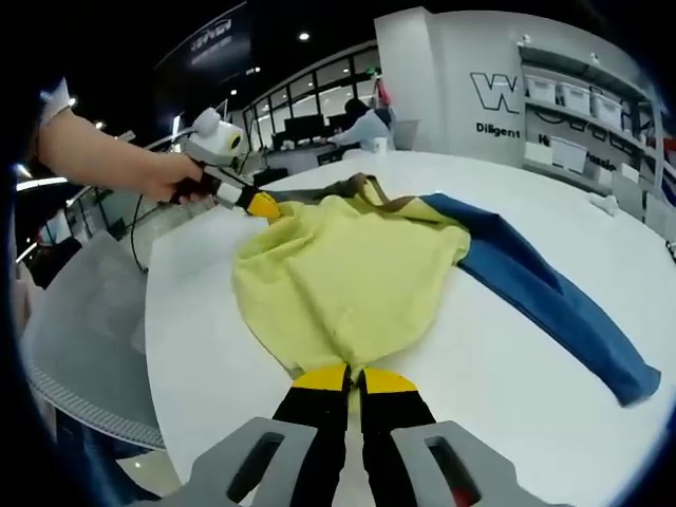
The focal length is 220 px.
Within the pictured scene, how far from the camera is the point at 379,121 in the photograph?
190.9 centimetres

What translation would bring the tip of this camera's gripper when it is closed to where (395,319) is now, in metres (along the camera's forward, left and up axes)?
(0.028, -0.021, 0.016)

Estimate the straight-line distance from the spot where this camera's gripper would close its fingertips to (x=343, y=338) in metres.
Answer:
0.021

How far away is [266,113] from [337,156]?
4572 millimetres

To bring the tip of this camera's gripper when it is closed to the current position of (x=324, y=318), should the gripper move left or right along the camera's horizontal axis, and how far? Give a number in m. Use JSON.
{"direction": "left", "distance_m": 0.031}

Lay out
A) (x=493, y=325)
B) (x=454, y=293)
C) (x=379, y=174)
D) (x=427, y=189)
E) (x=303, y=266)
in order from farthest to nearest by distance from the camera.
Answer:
(x=379, y=174)
(x=427, y=189)
(x=303, y=266)
(x=454, y=293)
(x=493, y=325)

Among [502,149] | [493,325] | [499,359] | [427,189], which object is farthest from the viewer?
[502,149]

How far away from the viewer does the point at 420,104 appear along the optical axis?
1983 mm

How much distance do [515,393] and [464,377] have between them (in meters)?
0.045

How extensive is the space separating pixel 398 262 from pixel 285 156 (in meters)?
2.659

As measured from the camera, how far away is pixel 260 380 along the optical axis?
0.146 m

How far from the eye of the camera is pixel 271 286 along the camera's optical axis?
22.3cm

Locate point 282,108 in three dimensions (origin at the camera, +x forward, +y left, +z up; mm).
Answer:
(4454, 1711, 3944)

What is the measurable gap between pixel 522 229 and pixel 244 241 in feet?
1.534

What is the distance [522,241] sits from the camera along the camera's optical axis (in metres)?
0.214

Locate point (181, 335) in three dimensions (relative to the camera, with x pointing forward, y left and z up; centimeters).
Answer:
(18.6, 18.7, -7.9)

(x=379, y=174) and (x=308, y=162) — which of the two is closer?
(x=379, y=174)

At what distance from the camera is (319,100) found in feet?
12.223

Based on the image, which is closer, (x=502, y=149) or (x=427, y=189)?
(x=427, y=189)

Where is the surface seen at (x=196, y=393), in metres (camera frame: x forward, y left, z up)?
(0.132, 0.129, -0.109)

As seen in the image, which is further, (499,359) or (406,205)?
(406,205)

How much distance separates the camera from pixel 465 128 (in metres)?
1.978

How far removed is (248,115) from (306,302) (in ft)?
23.748

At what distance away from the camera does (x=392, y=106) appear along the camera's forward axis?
87.26 inches

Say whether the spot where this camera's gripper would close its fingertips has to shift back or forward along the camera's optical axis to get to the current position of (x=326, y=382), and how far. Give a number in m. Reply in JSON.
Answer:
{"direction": "back", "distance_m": 0.038}

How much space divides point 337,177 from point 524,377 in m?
0.648

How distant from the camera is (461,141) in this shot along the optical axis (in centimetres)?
210.1
